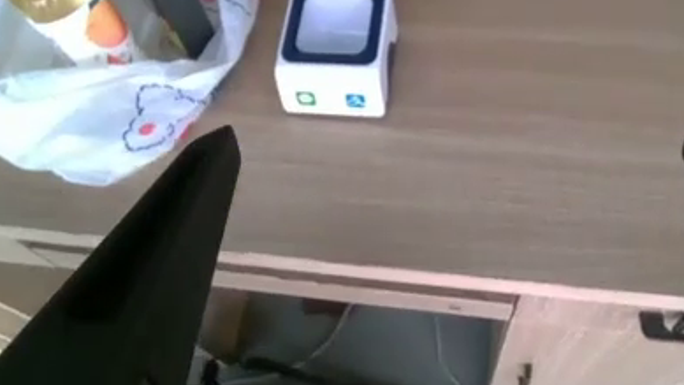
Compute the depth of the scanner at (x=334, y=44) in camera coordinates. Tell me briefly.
About 50.3cm from the camera.

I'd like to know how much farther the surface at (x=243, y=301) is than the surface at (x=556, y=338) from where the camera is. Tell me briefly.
by 59.3cm

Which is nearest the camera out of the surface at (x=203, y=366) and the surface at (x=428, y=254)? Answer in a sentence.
That would be the surface at (x=428, y=254).

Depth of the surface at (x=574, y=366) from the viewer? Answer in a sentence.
I'd say 71.7cm.

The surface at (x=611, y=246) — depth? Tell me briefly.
Estimated at 43.7cm.

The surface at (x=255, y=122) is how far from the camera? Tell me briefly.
55.0cm, roughly.

